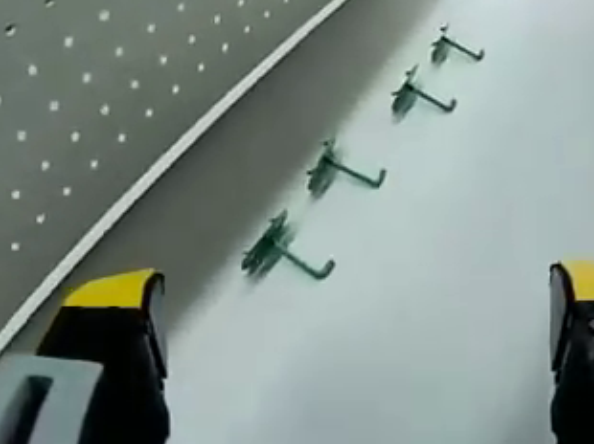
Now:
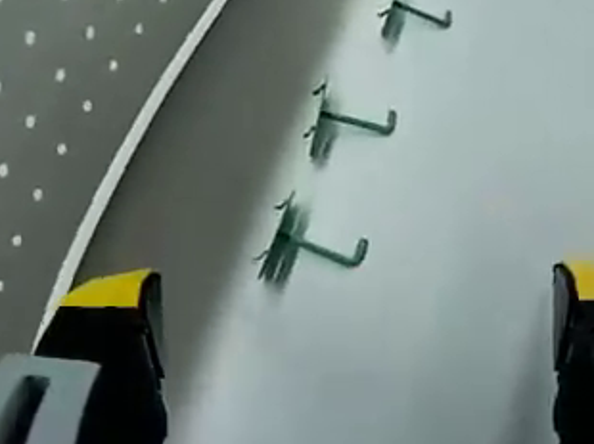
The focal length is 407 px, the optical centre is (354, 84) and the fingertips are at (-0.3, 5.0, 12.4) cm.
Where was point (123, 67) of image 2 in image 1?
[154, 116]
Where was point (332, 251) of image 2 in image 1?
[306, 264]
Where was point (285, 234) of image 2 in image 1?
[271, 240]
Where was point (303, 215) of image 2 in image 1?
[292, 232]
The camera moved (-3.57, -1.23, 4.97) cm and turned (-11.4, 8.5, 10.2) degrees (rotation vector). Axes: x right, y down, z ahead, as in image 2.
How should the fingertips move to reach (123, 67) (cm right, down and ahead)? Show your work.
Same point in image 1: (154, 116)
Lens distortion: too large to triangulate
Depth by eye ≈ 19.3 cm
Right of the camera ≈ -12.4 cm
Down from the camera ≈ -0.9 cm
From the fingertips = (right, down, depth) − fingertips = (-12.4, -0.9, 19.3) − (-0.3, 5.0, 12.4) = (-12.1, -5.9, 6.9) cm
Between the fingers? no
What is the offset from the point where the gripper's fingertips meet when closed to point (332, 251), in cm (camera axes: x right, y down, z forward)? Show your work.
Same point in image 1: (306, 264)
Lens distortion: too large to triangulate
Depth by eye ≈ 17.8 cm
Right of the camera ≈ -1.0 cm
Down from the camera ≈ 7.8 cm
From the fingertips = (right, down, depth) − fingertips = (-1.0, 7.8, 17.8) − (-0.3, 5.0, 12.4) = (-0.7, 2.8, 5.4) cm
Between the fingers? no
